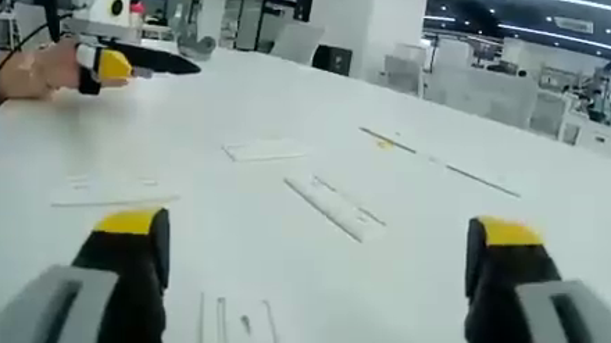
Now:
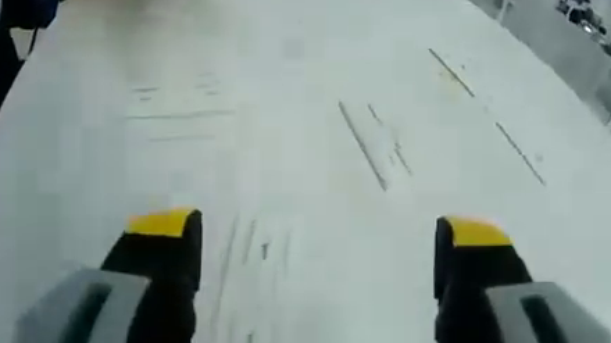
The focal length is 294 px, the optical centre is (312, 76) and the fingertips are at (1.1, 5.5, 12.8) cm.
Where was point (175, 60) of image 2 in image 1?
[110, 159]
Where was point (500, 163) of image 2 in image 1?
[466, 193]
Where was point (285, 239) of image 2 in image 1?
[264, 309]
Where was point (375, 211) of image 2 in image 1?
[354, 261]
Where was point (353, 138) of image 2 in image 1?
[310, 206]
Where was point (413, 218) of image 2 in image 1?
[401, 259]
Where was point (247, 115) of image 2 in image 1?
[192, 199]
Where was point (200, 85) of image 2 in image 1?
[139, 177]
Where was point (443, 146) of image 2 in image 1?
[404, 195]
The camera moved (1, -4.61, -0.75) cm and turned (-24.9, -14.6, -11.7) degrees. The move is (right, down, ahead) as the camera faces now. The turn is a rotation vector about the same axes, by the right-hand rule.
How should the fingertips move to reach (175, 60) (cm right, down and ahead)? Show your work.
Same point in image 1: (110, 159)
Lens distortion: too large to triangulate
Estimated depth: about 26.0 cm
Right of the camera: about -13.2 cm
Down from the camera: about -1.5 cm
Offset = (right, down, depth) - fingertips = (-13.2, -1.5, 26.0) - (1.1, 5.5, 12.8) = (-14.3, -7.0, 13.2) cm
Between the fingers? no
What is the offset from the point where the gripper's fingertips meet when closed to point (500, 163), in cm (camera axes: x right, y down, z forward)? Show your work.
Same point in image 1: (466, 193)
Lens distortion: too large to triangulate
Estimated depth: about 26.7 cm
Right of the camera: about 20.8 cm
Down from the camera: about 9.6 cm
Offset = (right, down, depth) - fingertips = (20.8, 9.6, 26.7) - (1.1, 5.5, 12.8) = (19.7, 4.1, 13.9) cm
Between the fingers? no
